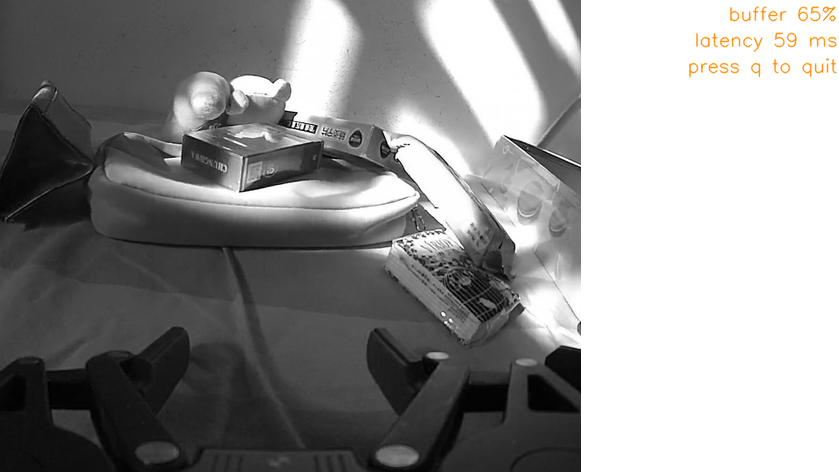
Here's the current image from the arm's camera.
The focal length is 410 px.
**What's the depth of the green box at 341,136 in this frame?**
31.3 centimeters

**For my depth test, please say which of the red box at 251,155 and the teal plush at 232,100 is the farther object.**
the teal plush

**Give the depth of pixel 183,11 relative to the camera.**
37.8 centimeters

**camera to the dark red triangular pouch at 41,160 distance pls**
19.0 centimeters

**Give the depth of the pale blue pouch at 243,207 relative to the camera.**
22.0 centimeters

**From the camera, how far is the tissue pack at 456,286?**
21.3 centimeters

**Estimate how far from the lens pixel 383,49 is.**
42.5 centimeters

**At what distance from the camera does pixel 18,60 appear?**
37.0 centimeters

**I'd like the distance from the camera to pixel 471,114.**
47.8 centimeters

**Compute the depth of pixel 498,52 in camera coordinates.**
43.2 centimeters

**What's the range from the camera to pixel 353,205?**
24.9 centimeters

